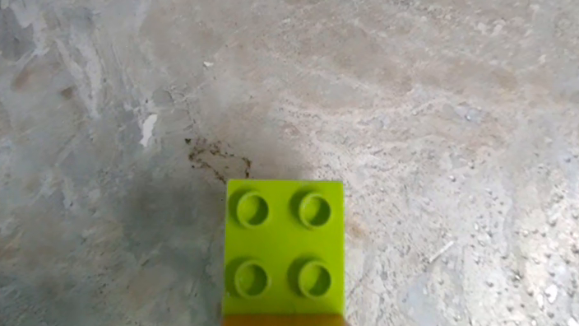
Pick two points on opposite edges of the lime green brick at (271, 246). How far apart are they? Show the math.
Real size ≈ 3.4 cm
Opposite edges: (224, 246), (343, 246)
Size in the image = 343 − 224 = 119 px
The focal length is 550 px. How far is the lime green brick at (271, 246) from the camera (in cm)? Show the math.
Depth = focal length × real size ÷ size in the image = 550 × 3.4 ÷ 119 = 15.7 cm
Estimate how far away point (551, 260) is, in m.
0.205
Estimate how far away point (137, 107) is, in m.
0.207
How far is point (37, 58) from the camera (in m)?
0.208
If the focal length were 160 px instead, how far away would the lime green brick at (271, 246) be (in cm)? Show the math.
Depth = focal length × real size ÷ size in the image = 160 × 3.4 ÷ 119 = 4.6 cm
